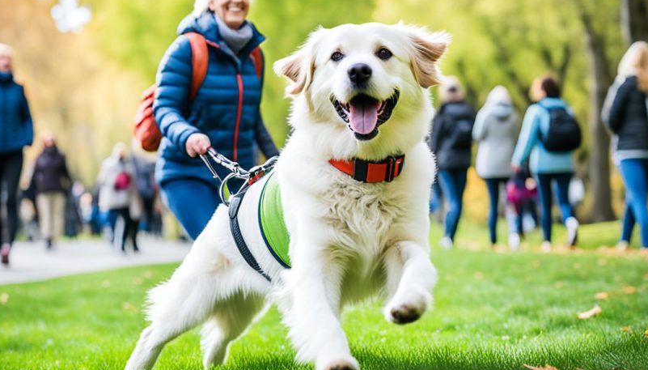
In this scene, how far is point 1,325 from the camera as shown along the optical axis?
6.26 meters

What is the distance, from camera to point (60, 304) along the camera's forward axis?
7.50 meters

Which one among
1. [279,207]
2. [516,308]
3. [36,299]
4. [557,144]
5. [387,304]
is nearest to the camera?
[387,304]

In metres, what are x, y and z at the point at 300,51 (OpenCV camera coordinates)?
(-0.12, -0.66, 3.73)

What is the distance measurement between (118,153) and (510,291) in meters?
9.50

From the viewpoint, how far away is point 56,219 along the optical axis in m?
15.5

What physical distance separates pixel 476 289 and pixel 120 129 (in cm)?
2709

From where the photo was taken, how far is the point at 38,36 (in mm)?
32636

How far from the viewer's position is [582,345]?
4.18 metres

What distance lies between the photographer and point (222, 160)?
13.7 feet

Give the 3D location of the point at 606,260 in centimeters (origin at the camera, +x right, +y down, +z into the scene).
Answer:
(340, 91, 920)

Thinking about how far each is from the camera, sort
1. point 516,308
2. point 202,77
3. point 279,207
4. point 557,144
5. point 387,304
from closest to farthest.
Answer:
point 387,304, point 279,207, point 202,77, point 516,308, point 557,144

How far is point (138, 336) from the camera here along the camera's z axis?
5690 mm

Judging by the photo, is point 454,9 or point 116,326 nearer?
point 116,326

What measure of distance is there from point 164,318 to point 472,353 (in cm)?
163

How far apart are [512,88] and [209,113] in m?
20.5

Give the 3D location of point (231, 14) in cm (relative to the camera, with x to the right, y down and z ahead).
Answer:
(-58, -107, 469)

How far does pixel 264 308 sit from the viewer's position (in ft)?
13.8

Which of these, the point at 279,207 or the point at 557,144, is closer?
the point at 279,207

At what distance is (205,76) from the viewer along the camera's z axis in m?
4.62

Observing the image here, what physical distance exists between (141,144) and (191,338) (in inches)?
66.7

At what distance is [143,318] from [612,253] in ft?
20.8

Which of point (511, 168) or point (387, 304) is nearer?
point (387, 304)
